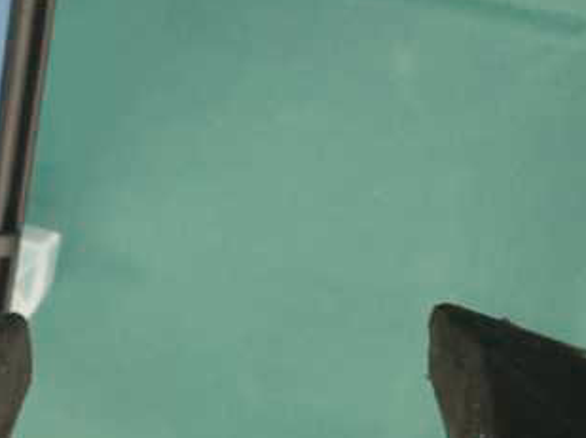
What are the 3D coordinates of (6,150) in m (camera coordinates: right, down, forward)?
(-0.064, -0.015, 0.274)

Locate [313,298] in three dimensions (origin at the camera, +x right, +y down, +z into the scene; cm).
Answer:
(0.7, 2.5, 38.8)

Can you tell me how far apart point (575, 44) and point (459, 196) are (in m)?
0.05

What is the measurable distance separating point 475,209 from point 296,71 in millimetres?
68

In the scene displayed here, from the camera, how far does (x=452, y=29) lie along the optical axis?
361 millimetres

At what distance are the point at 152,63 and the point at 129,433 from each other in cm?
12.4

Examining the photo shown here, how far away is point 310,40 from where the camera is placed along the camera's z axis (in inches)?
14.43

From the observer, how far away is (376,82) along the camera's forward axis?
0.37 meters

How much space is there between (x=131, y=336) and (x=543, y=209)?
0.14 metres

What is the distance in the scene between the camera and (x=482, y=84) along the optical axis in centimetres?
36.5

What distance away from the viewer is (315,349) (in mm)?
393

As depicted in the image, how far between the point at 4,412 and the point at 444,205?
0.24m

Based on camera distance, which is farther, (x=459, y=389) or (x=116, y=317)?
(x=116, y=317)

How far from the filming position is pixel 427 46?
1.192ft

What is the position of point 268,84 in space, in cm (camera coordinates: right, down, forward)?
(-0.7, -4.0, 37.1)

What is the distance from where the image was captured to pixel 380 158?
1.227 feet

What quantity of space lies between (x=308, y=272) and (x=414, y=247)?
0.03 m

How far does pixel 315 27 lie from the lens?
1.198 feet

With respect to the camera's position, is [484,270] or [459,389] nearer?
[459,389]

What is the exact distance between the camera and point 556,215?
14.69 inches

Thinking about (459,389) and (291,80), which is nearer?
(459,389)
